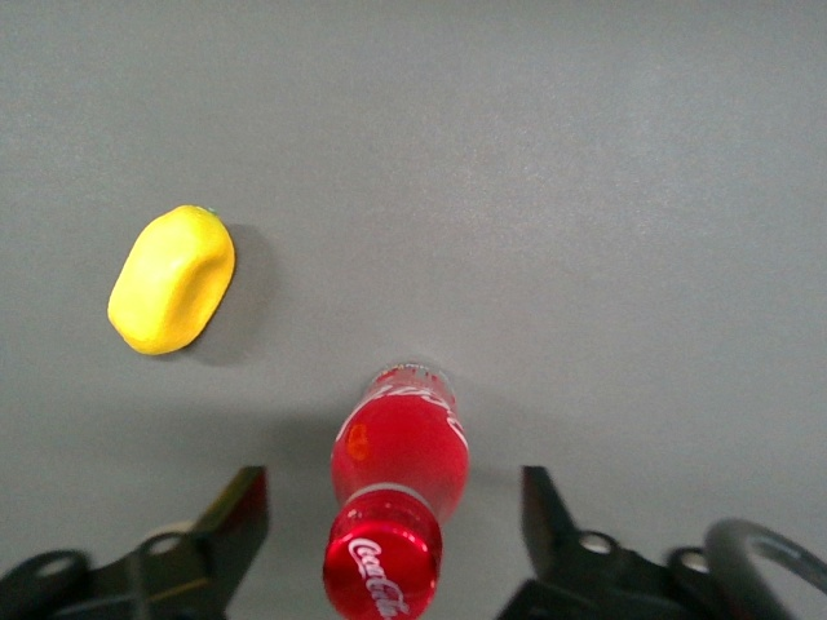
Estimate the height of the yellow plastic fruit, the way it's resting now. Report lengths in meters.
0.044 m.
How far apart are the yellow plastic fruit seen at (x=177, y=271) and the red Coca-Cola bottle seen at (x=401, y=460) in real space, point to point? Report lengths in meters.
0.168 m.
